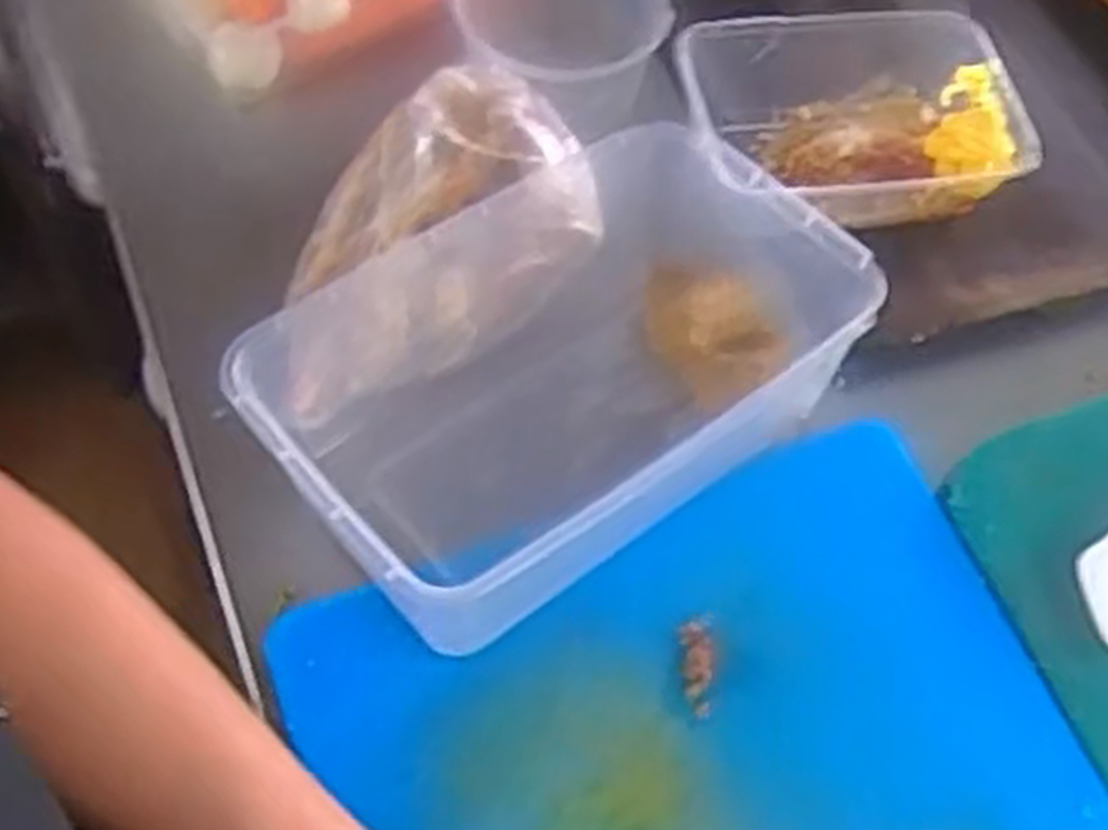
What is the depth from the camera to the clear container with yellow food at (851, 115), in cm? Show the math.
Opposite edges: (698, 129), (1029, 113)
Physical span parallel to the image plane ≈ 17.6 cm
Span in pixels = √((1029 − 698)² + (129 − 113)²) = 331 px
Focal length ≈ 1340 px
Depth = focal length × physical span ÷ span in pixels = 1340 × 17.6 ÷ 331 = 71.3 cm
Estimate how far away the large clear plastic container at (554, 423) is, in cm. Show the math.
Opposite edges: (322, 524), (793, 192)
Physical span parallel to the image plane ≈ 25.8 cm
Span in pixels = √((793 − 322)² + (524 − 192)²) = 576 px
Depth = focal length × physical span ÷ span in pixels = 1340 × 25.8 ÷ 576 = 60.0 cm
